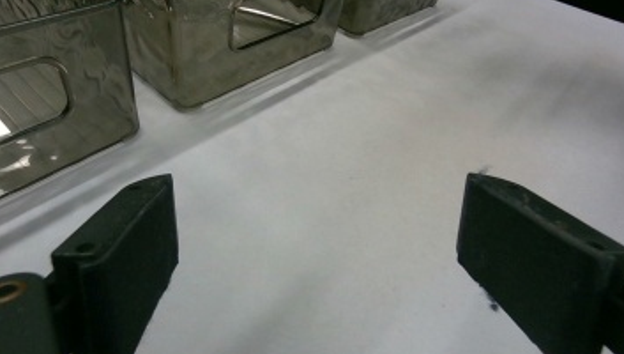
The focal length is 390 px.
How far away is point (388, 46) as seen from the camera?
0.333 meters

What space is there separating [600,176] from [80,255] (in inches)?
11.83

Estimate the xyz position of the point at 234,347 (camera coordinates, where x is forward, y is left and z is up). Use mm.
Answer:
(144, 29, -64)

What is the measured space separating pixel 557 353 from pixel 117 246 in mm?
83

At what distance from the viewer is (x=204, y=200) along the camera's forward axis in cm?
18.8

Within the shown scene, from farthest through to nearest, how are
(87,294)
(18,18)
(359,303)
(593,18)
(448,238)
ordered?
(593,18) → (18,18) → (448,238) → (359,303) → (87,294)

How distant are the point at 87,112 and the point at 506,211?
0.175m

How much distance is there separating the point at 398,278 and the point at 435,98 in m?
0.162

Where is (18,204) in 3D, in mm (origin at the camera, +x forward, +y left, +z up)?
(166, 134, -13)

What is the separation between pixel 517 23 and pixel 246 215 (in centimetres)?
39.2

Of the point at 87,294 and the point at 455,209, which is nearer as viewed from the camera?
the point at 87,294

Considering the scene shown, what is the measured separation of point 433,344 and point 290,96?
17.0 centimetres

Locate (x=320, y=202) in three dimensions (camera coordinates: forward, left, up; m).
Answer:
(0.201, -0.004, -0.013)

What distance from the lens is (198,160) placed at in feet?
0.673

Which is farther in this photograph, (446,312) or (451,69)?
(451,69)

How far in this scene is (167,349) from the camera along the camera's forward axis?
0.139 metres

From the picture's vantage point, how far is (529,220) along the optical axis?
0.261 feet

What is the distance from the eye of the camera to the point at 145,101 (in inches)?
8.98

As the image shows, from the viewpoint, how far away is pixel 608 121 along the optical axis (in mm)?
310

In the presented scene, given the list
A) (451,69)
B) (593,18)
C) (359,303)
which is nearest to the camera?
(359,303)

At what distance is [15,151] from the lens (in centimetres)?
15.5

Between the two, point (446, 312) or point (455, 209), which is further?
point (455, 209)

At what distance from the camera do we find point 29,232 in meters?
0.158
